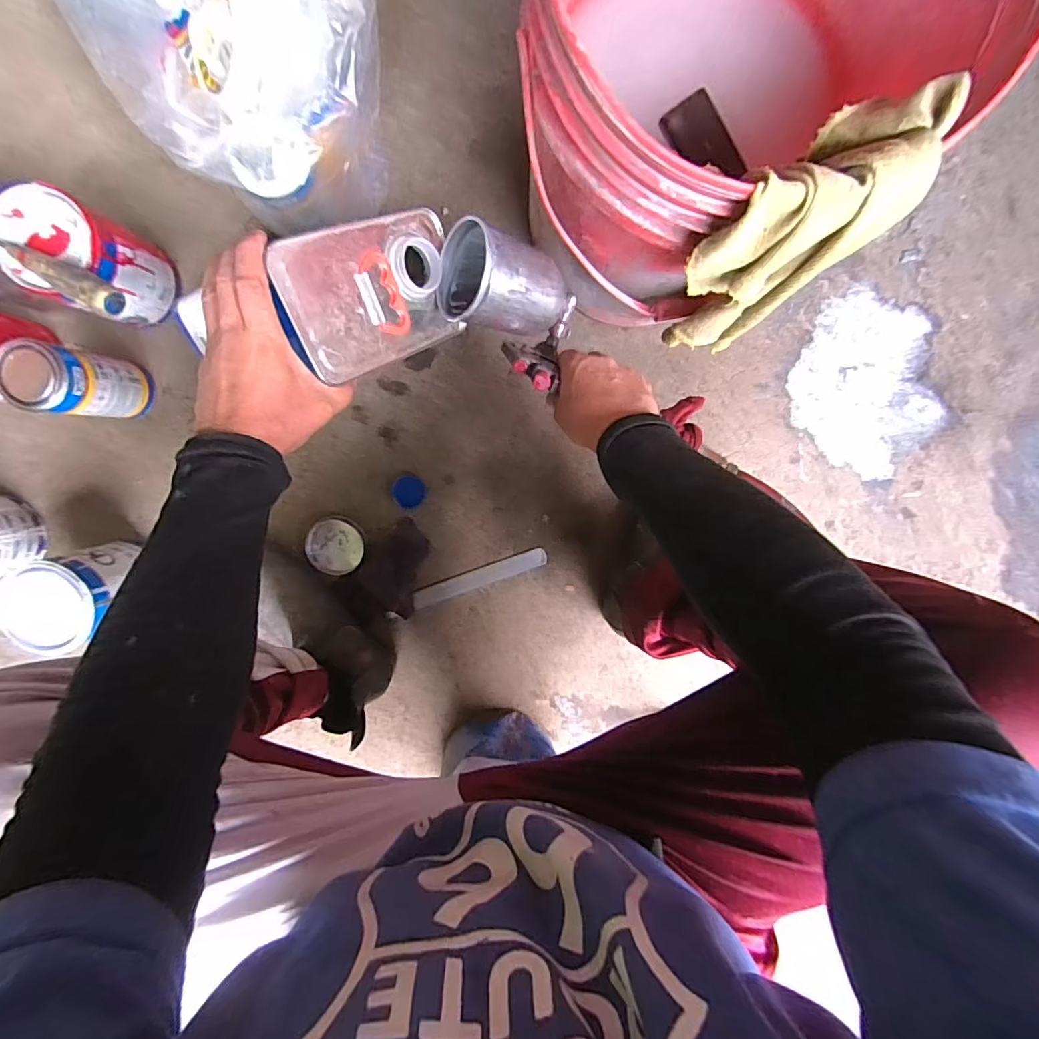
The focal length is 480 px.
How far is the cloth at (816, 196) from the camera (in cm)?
36.4
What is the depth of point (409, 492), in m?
0.631
